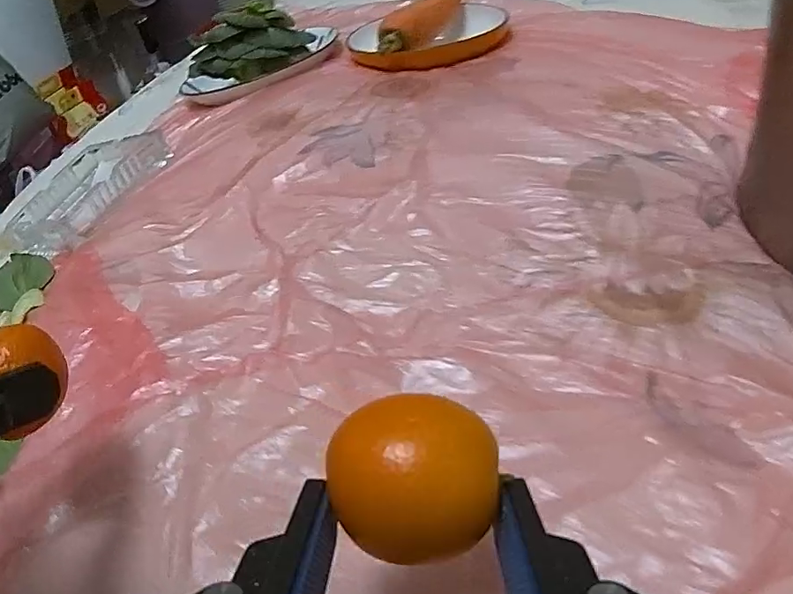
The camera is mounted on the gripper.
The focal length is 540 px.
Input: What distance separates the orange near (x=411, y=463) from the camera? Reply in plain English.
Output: The orange near (x=411, y=463) sits about 10.3 cm away.
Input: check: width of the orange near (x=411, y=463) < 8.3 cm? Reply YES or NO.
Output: YES
